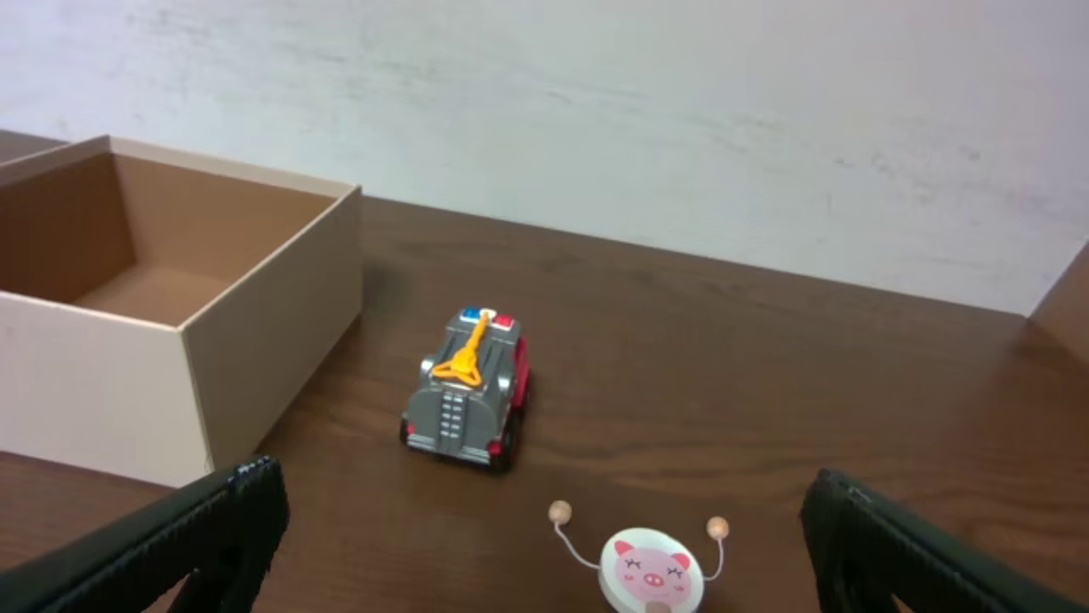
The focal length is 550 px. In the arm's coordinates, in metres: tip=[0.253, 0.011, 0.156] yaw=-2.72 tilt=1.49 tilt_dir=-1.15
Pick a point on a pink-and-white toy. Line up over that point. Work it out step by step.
Pink-and-white toy: pixel (652, 578)
Spot straight below the gripper: below the image
Error right in the image ≈ 0.070 m
Error up in the image ≈ 0.099 m
Image right, in the arm's axes = (cos(yaw), sin(yaw)) = (cos(-2.72), sin(-2.72)) = (-0.912, -0.409)
Image up, in the arm's axes = (-sin(yaw), cos(yaw)) = (0.409, -0.912)
Move = error right × image right + error up × image up = 0.070 × (-0.912, -0.409) + 0.099 × (0.409, -0.912) = (-0.023, -0.119) m
New position = tip + move = (0.253, 0.011) + (-0.023, -0.119) = (0.230, -0.108) m
Length of the move = √((-0.023)² + (-0.119)²) = 0.121 m
Lined up already (within 0.02 m)? 0.121 ≥ 0.02, so no
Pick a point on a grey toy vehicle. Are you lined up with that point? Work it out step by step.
Grey toy vehicle: pixel (467, 402)
Spot straight below the gripper: below the image
Error right in the image ≈ -0.027 m
Error up in the image ≈ 0.146 m
Image right, in the arm's axes = (cos(yaw), sin(yaw)) = (cos(-2.72), sin(-2.72)) = (-0.912, -0.409)
Image up, in the arm's axes = (-sin(yaw), cos(yaw)) = (0.409, -0.912)
Move = error right × image right + error up × image up = -0.027 × (-0.912, -0.409) + 0.146 × (0.409, -0.912) = (0.084, -0.122) m
New position = tip + move = (0.253, 0.011) + (0.084, -0.122) = (0.337, -0.111) m
Length of the move = √(0.084² + (-0.122)²) = 0.148 m
Lined up (within 0.02 m)? 0.148 ≥ 0.02, so no
